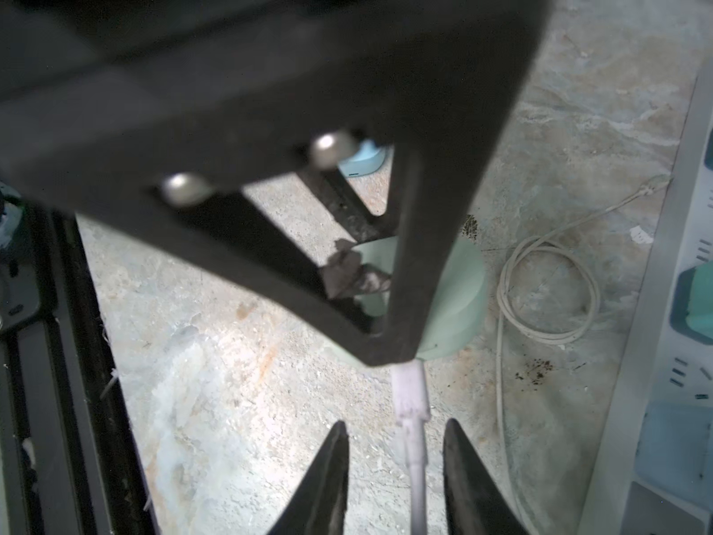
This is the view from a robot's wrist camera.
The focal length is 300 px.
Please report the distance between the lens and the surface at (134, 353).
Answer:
24.8 centimeters.
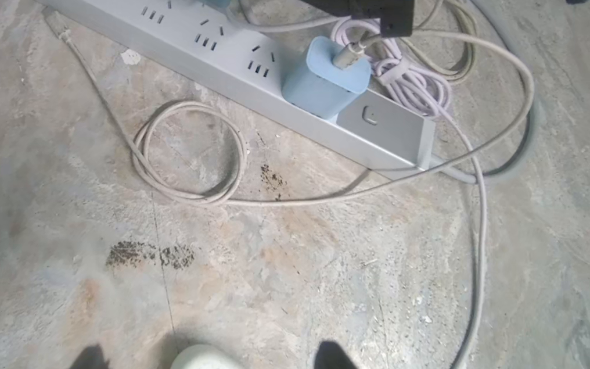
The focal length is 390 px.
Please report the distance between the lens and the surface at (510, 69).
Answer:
42.0 centimeters.
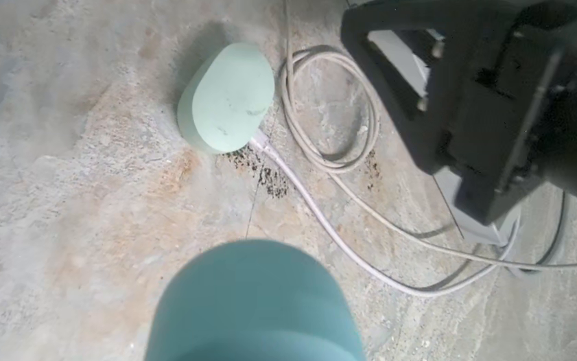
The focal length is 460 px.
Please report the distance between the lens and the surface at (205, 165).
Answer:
25.4 centimeters.
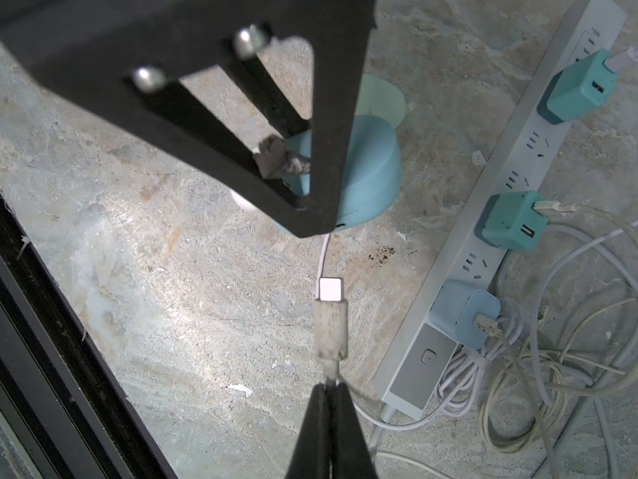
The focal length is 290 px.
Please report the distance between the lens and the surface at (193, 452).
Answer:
26.7 centimeters.
